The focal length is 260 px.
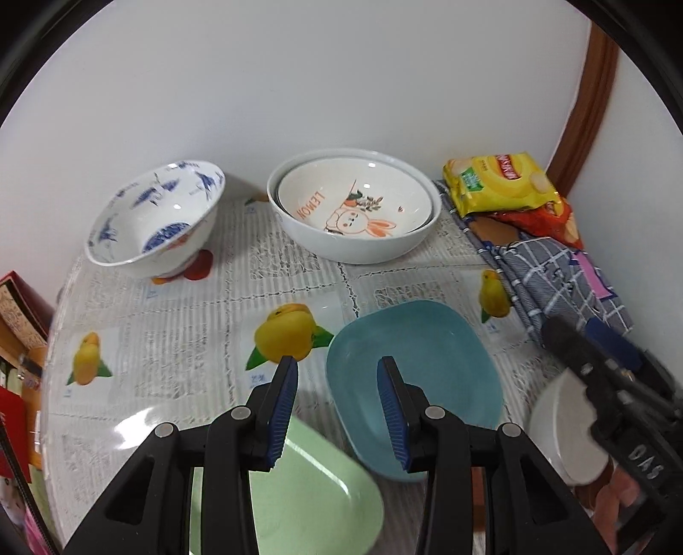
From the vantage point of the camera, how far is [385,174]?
0.324 meters

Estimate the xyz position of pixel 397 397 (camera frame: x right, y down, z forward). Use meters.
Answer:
(0.021, 0.034, 0.084)

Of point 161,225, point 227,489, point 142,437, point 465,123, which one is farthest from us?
point 465,123

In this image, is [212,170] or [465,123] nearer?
[212,170]

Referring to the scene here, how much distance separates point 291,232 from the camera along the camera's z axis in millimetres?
242

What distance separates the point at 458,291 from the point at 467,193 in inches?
5.99

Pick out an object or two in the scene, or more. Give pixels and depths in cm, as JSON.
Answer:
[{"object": "glossy green plate", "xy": [307, 491], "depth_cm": 15.1}, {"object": "bench", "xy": [171, 325], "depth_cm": 22.8}, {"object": "matte blue plate", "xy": [410, 367], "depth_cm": 21.8}, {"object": "blue-painted bowl", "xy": [158, 222], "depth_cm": 28.2}, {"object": "rabbit bowl", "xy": [354, 214], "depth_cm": 32.1}]

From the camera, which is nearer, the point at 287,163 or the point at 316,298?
the point at 316,298

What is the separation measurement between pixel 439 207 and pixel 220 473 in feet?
0.936

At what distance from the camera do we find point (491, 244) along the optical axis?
0.310 metres

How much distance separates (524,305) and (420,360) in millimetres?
156

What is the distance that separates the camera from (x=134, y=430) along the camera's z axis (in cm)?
16.2

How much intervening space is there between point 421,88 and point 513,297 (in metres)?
0.310

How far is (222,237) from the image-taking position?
302 millimetres

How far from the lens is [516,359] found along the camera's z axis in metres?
0.233

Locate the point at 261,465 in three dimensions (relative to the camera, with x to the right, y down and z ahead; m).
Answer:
(-0.022, 0.049, 0.063)

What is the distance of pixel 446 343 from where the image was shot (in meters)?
0.228

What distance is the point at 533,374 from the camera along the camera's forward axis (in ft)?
0.729
